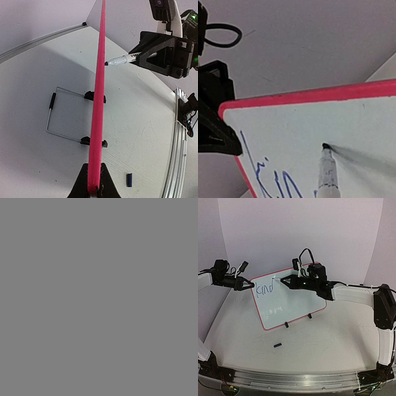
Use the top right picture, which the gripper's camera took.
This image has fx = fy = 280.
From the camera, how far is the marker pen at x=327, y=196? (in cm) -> 10.7cm
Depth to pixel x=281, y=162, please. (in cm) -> 18.4cm
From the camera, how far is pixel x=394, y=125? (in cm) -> 10.5cm
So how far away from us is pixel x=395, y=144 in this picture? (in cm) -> 10.9cm
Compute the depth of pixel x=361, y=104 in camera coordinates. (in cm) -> 11.3cm
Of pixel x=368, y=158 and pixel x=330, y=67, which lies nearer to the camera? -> pixel x=368, y=158
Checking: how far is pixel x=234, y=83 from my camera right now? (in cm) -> 58.0cm
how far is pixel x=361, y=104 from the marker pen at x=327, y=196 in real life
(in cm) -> 4.0cm
